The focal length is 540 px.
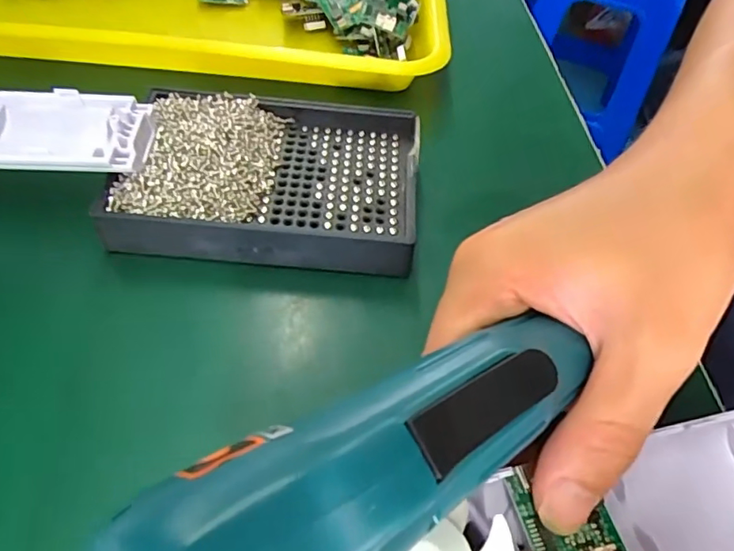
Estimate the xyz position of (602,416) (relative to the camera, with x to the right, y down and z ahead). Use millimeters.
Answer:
(65, 39, 149)

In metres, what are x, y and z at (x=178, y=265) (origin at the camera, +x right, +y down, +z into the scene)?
(-0.084, -0.004, 0.238)

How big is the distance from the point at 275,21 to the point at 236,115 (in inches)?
5.47

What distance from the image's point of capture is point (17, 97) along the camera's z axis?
0.784 ft

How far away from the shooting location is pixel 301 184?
0.254 m

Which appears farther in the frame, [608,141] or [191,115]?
[608,141]

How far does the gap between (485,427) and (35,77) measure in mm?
330

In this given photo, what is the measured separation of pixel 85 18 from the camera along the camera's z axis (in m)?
0.347

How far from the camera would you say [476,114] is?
31.8cm

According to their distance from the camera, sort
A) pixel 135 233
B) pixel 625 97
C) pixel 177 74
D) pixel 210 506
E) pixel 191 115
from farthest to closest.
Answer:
pixel 625 97
pixel 177 74
pixel 191 115
pixel 135 233
pixel 210 506

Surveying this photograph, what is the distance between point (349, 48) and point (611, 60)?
4.419 ft

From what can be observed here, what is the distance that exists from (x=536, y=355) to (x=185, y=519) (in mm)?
84

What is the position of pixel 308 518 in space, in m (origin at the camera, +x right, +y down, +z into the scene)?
(-0.009, 0.039, 0.085)

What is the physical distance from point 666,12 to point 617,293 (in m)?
1.168

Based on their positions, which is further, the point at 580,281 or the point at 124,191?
the point at 124,191

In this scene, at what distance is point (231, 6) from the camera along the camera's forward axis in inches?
14.07

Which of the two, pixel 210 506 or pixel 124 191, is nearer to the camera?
pixel 210 506

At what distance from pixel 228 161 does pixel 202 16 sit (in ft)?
0.539

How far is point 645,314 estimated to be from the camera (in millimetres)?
148

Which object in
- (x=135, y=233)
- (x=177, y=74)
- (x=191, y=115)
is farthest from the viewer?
(x=177, y=74)

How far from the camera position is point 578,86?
4.785ft

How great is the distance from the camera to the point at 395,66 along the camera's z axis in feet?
0.965

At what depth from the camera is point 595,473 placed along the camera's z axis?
0.489ft
